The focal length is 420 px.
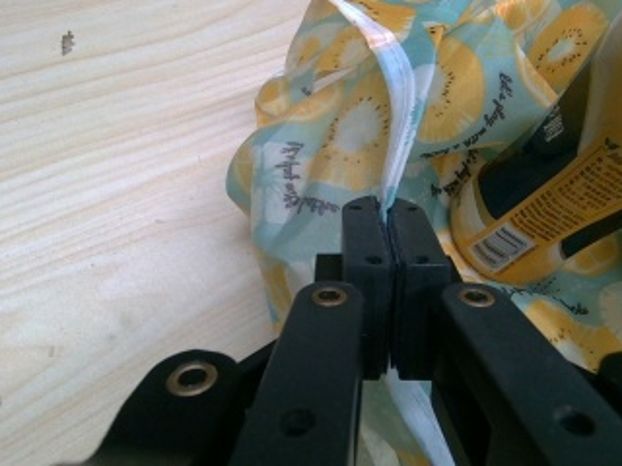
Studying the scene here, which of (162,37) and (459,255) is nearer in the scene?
(459,255)

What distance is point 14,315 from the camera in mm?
175

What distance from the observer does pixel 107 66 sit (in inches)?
8.80

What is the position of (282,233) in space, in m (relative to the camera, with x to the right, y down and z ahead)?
(-0.009, 0.000, 0.146)

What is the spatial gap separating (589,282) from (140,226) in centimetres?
21.9

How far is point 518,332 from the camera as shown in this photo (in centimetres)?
6.5

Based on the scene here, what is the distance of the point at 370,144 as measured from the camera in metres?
0.138

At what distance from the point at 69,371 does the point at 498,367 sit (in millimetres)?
167

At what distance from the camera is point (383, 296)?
0.279ft

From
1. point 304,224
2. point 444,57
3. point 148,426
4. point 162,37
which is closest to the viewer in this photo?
point 148,426

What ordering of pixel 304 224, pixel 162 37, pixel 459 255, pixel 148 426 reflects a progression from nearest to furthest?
1. pixel 148 426
2. pixel 304 224
3. pixel 459 255
4. pixel 162 37

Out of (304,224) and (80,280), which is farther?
(80,280)

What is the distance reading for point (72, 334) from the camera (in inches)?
6.88

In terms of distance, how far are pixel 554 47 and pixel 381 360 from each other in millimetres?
166

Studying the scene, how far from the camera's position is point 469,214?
185 mm

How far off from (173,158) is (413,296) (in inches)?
6.22

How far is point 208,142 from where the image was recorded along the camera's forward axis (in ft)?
0.700

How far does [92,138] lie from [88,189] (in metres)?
0.027

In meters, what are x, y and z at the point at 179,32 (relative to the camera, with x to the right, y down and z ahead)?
(-0.071, -0.110, 0.237)

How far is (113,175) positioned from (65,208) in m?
0.024

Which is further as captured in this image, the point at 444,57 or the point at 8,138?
the point at 8,138

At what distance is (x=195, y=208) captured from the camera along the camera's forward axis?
0.200 m

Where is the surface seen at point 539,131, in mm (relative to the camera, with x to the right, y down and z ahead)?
(82, -36, 144)
